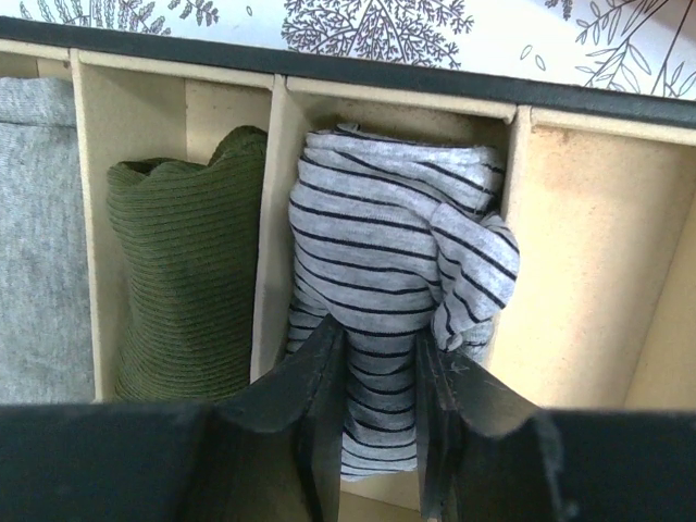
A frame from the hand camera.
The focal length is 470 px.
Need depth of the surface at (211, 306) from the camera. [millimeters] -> It's about 132 millimeters away.
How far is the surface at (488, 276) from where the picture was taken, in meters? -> About 0.102 meters from the camera.
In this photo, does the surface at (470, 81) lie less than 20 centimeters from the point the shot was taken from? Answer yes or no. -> Yes.
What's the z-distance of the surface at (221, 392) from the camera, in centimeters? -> 14.1 centimeters from the camera.
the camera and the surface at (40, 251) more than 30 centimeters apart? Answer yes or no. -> No.
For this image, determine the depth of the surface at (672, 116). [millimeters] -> About 92 millimeters from the camera.
